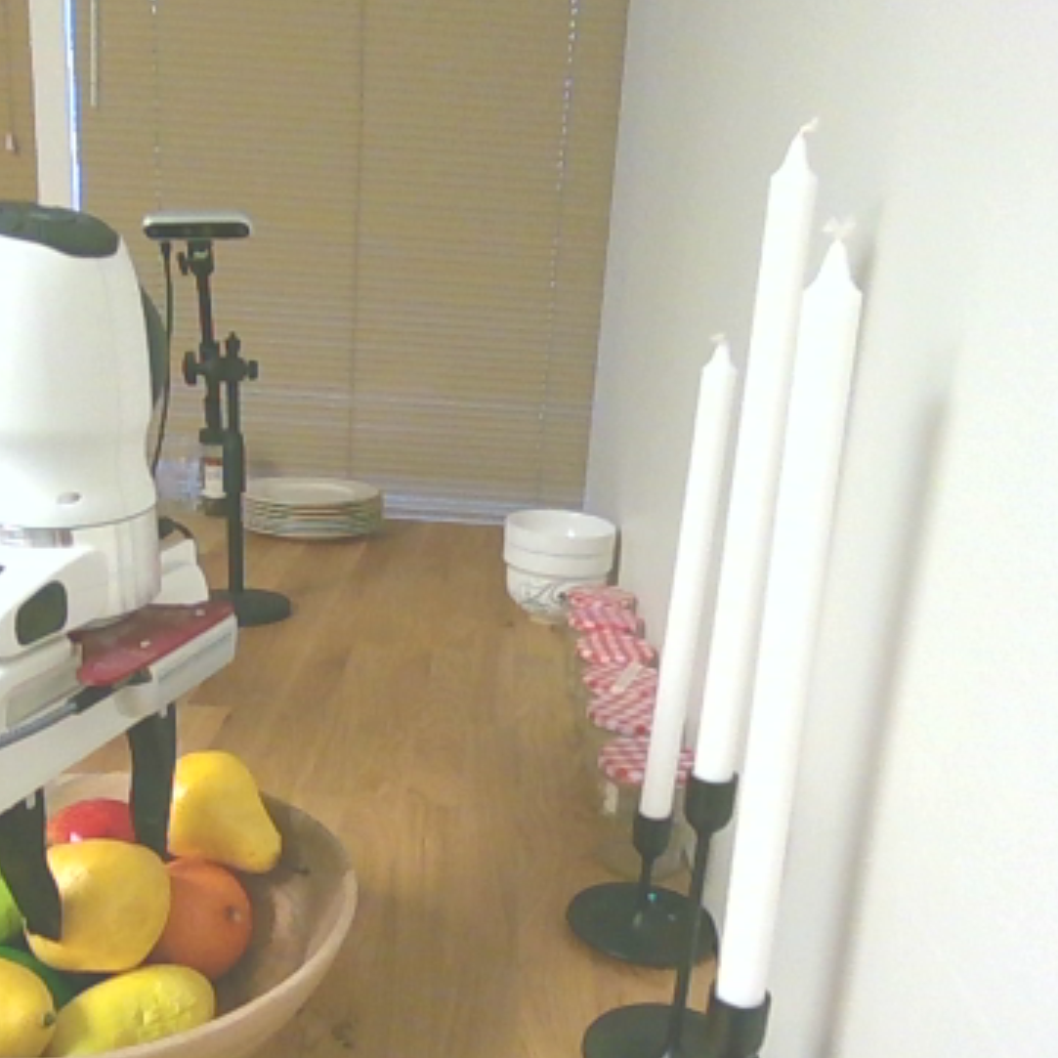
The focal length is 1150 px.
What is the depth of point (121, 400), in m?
0.50
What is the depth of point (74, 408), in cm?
48.9
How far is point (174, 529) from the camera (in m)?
0.62
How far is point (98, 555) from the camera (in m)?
0.52
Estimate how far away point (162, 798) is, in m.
0.65
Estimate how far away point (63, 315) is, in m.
0.47
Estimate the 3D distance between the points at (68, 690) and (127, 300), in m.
0.18
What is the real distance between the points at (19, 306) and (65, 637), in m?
0.14
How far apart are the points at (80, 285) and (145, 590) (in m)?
0.14
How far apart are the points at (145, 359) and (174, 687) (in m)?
0.19
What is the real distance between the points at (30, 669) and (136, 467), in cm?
10.4
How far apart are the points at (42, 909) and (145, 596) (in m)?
0.17
